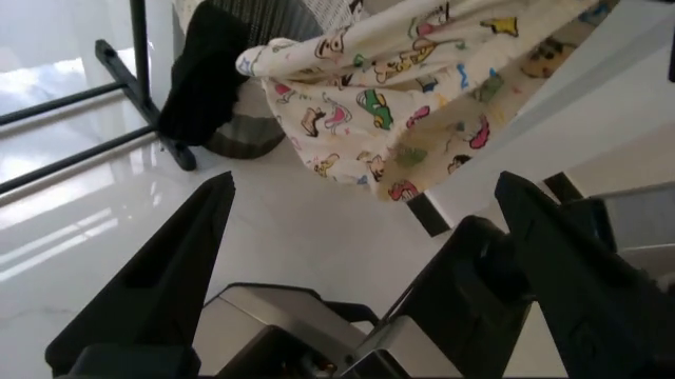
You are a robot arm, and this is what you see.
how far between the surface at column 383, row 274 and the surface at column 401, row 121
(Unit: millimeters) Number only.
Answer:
835
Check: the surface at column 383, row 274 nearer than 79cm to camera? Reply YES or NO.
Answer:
NO
